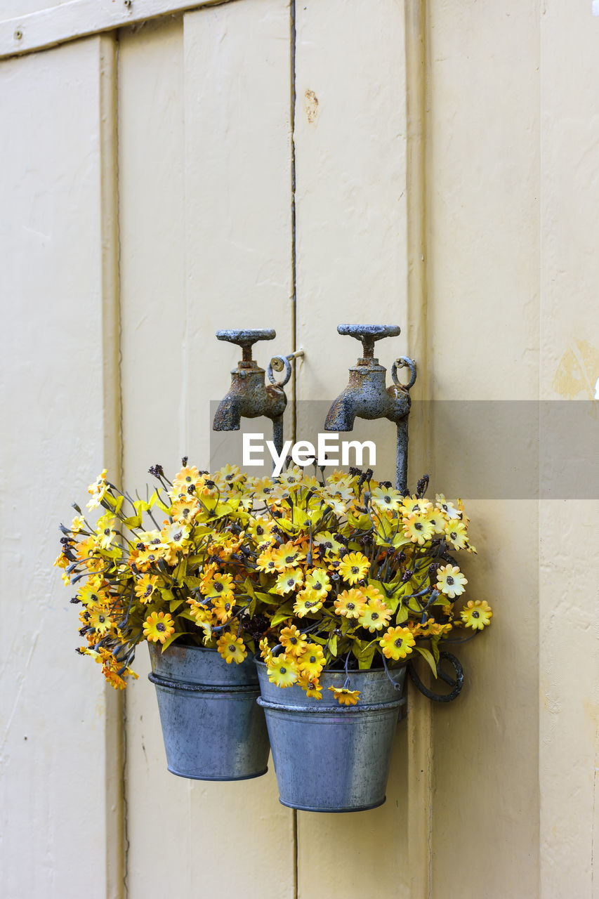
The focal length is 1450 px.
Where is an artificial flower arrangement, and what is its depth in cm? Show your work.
Location: (271, 574)
Edges: (55, 562), (465, 581)
Size in pixels = √((465 − 55)² + (581 − 562)²) = 410 px
Real size ≈ 37.8 cm
Distance from the camera = focal length × real size / size in pixels = 1450 × 37.8 / 410 = 133.7 cm
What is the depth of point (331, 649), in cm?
127.5
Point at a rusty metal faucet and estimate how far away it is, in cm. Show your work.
Location: (375, 391)
Edges: (362, 324), (404, 494)
Size in pixels = √((404 − 362)² + (494 − 324)²) = 175 px
Real size ≈ 16.2 cm
Distance from the camera = focal length × real size / size in pixels = 1450 × 16.2 / 175 = 134.2 cm
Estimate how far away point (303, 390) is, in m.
1.492
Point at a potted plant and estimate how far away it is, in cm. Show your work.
Location: (348, 622)
Edges: (324, 808), (367, 471)
Size in pixels = √((367 − 324)² + (808 − 471)²) = 340 px
Real size ≈ 30.5 cm
Distance from the camera = focal length × real size / size in pixels = 1450 × 30.5 / 340 = 130.1 cm
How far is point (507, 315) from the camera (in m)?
1.379
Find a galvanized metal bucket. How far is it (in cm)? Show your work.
Location: (333, 740)
Edges: (295, 806), (372, 671)
Size in pixels = √((372 − 295)² + (806 − 671)²) = 155 px
Real size ≈ 13.8 cm
Distance from the camera = focal length × real size / size in pixels = 1450 × 13.8 / 155 = 129.1 cm
